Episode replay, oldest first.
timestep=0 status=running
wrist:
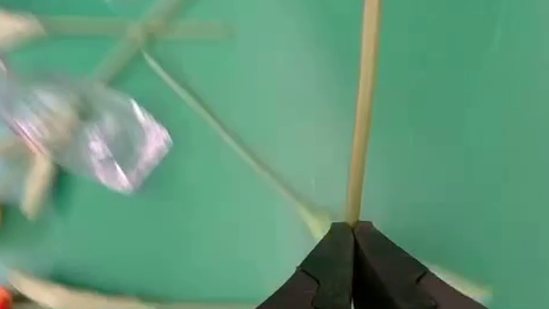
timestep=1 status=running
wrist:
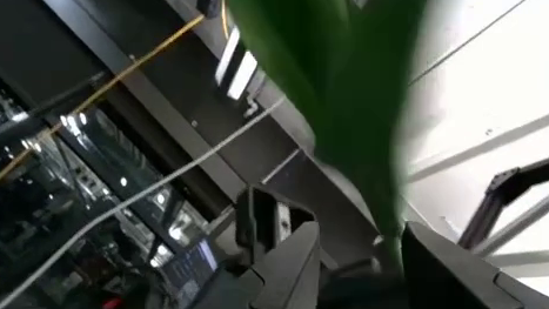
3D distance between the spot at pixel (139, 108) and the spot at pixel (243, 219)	309.5 centimetres
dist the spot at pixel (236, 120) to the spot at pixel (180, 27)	91.6 centimetres
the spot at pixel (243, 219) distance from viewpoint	22.3 centimetres
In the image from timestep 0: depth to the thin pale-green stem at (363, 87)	24.0 centimetres
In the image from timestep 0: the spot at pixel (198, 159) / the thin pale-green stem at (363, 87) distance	12.0 centimetres
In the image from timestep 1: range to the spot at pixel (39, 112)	292.1 centimetres
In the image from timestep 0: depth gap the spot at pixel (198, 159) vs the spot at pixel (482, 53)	4.4 centimetres
